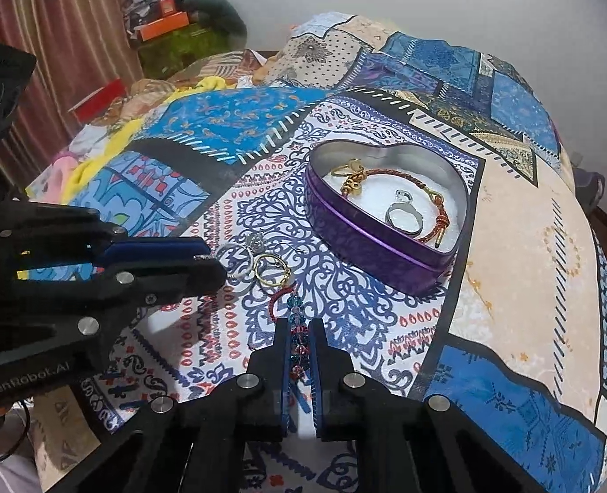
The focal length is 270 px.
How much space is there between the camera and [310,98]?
0.949ft

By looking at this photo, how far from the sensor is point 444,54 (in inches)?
20.57

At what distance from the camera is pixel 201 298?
0.134m

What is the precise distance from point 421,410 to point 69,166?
84.1cm

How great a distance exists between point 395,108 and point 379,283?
201 millimetres

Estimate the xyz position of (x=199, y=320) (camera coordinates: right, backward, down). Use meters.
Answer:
(-0.052, -0.126, 0.037)

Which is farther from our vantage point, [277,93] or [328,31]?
[328,31]

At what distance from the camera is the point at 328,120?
0.779ft

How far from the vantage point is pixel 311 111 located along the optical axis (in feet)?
0.782

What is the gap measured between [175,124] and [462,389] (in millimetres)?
347

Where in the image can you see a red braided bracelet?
(396, 173)

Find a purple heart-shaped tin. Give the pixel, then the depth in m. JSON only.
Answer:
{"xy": [373, 251], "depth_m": 0.129}

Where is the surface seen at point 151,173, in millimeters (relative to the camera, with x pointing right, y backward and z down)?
(-123, -193, -61)

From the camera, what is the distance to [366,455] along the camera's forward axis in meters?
0.049

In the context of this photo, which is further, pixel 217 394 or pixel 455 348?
pixel 455 348

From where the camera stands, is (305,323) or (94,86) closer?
(305,323)

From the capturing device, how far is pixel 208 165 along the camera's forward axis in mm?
202

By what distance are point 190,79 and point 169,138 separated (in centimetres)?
95.2

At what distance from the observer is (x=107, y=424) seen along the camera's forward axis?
7.7 cm
